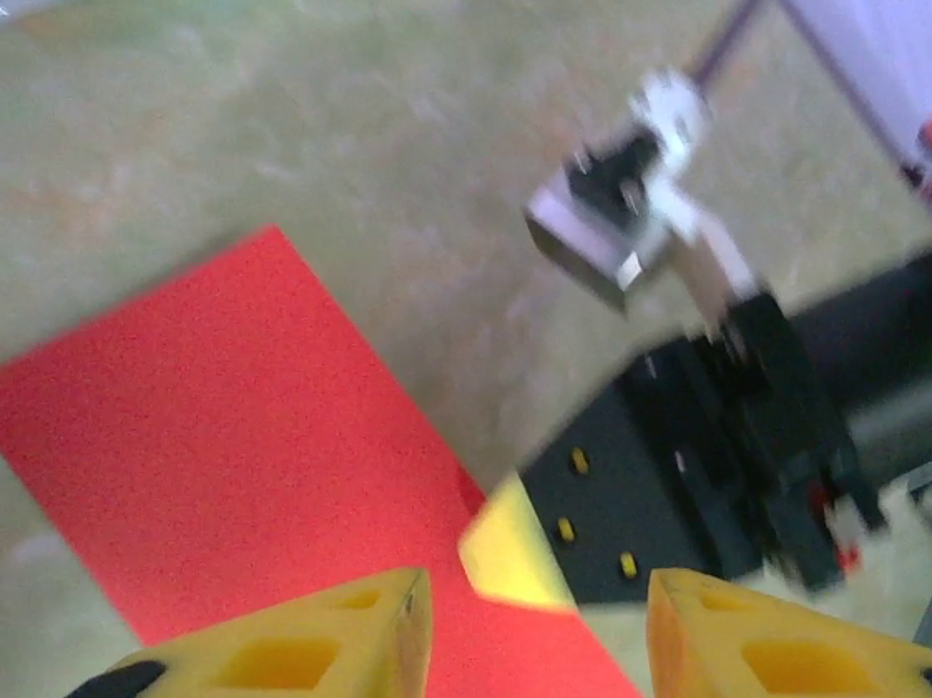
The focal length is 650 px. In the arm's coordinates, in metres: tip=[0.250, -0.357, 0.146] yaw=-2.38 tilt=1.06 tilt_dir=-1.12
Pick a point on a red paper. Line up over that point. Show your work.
Red paper: pixel (216, 439)
Spot straight below the gripper: (333, 621)
Gap right in the image: about -0.044 m
Gap up in the image: about 0.051 m
Image right, in the arm's axes = (cos(yaw), sin(yaw)) = (cos(-2.38), sin(-2.38)) = (-0.724, -0.690)
Image up, in the arm's axes = (-sin(yaw), cos(yaw)) = (0.690, -0.724)
Move = gap right * image right + gap up * image up = -0.044 * (-0.724, -0.690) + 0.051 * (0.690, -0.724) = (0.067, -0.007) m
New position = tip + move = (0.250, -0.357) + (0.067, -0.007) = (0.317, -0.364) m
Distance to move = sqrt(0.067^2 + (-0.007)^2) = 0.067 m
Lined up before moving (within 0.02 m)? 0.067 >= 0.02, so no
